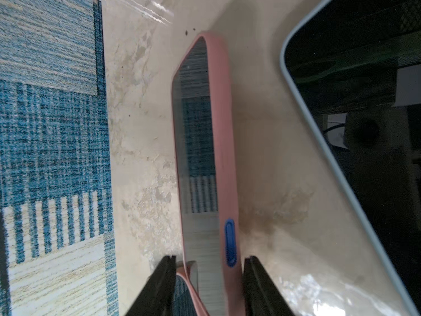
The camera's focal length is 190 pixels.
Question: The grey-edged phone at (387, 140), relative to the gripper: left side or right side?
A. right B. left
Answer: A

